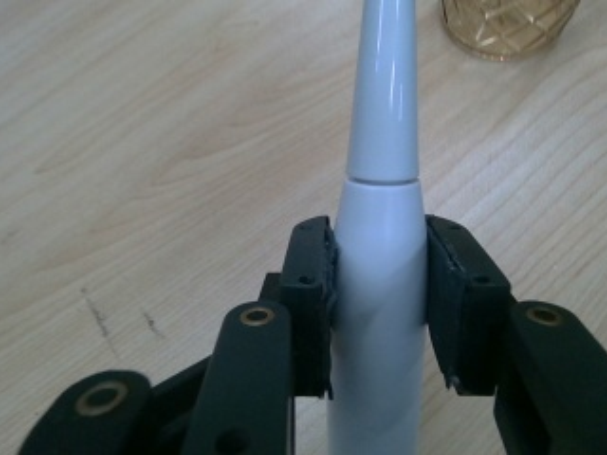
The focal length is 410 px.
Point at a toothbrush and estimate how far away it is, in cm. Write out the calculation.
Pixel: (380, 228)
Endpoints: (334, 226), (423, 229)
Apparent size = sqrt((423 - 334)^2 + (229 - 226)^2) = 89 px
Physical size ≈ 2.0 cm
Depth = focal length * physical size / apparent size = 410 * 2.0 / 89 = 9.2 cm
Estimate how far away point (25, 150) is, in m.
0.240
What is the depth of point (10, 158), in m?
0.240
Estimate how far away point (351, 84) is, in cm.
23.3
